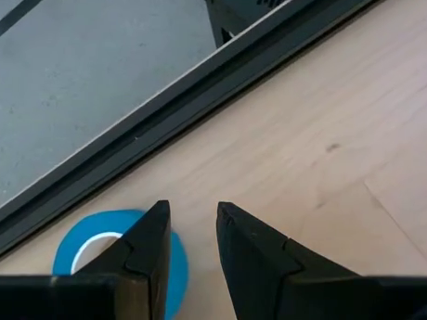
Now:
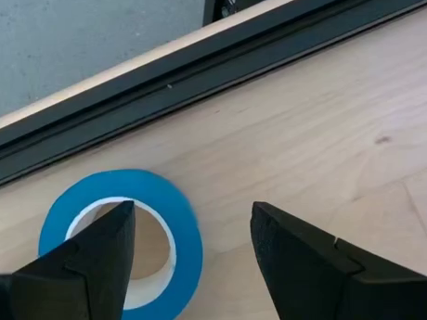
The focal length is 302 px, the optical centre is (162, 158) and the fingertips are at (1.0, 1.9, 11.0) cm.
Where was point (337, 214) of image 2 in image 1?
[306, 221]
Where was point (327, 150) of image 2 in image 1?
[283, 166]
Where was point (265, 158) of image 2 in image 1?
[230, 182]
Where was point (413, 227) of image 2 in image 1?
[385, 222]
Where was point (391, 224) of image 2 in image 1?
[361, 224]
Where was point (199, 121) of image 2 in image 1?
[172, 160]
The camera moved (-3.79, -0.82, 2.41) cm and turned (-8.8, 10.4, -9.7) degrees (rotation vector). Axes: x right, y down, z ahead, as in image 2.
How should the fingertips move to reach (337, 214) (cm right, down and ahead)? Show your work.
In image 1: (306, 221)
Lens distortion: small
Corrected for the turn = (306, 221) rotated by (8.8, -10.4, 9.7) degrees = (234, 188)
Parallax in x = 234 - 337 = -103 px
Pixels from centre = 234 - 162 = 72 px
Depth = (focal length * move right - pixels from centre * move ahead) / parallax = (302 * (-3.79) - 72 * 2.41) / (-103) = (-1144.58 - 173.52) / (-103) = -1318.1 / (-103) = 12.8 cm
Right of the camera = (x - centre x) * depth / focal length = (337 - 162) * 12.8 / 302 = 7.4 cm
Down from the camera = (y - centre y) * depth / focal length = (214 - 158) * 12.8 / 302 = 2.4 cm
From the fingertips = (right, down, depth) - fingertips = (7.4, 2.4, 12.8) - (1.0, 1.9, 11.0) = (6.4, 0.5, 1.8) cm
Between the fingers? no
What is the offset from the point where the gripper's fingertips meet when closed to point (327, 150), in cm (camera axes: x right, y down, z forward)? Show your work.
In image 1: (283, 166)
Lens distortion: small
Corrected for the turn = (283, 166) rotated by (8.8, -10.4, 9.7) degrees = (224, 135)
Parallax in x = 224 - 327 = -103 px
Pixels from centre = 224 - 162 = 62 px
Depth = (focal length * move right - pixels from centre * move ahead) / parallax = (302 * (-3.79) - 62 * 2.41) / (-103) = (-1144.58 - 149.42) / (-103) = -1294 / (-103) = 12.6 cm
Right of the camera = (x - centre x) * depth / focal length = (327 - 162) * 12.6 / 302 = 6.9 cm
Down from the camera = (y - centre y) * depth / focal length = (150 - 158) * 12.6 / 302 = -0.3 cm
From the fingertips = (right, down, depth) - fingertips = (6.9, -0.3, 12.6) - (1.0, 1.9, 11.0) = (5.9, -2.2, 1.6) cm
Between the fingers? no
